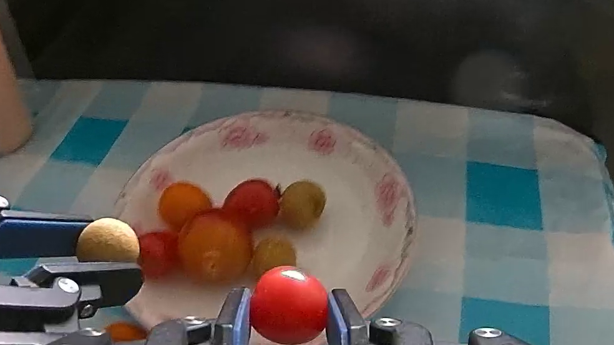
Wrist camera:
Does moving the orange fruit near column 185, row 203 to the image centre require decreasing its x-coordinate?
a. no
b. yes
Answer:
a
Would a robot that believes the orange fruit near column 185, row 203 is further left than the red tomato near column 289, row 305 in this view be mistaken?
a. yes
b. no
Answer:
b
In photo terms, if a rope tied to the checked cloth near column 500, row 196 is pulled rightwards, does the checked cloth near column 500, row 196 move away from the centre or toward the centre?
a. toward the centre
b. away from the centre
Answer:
b
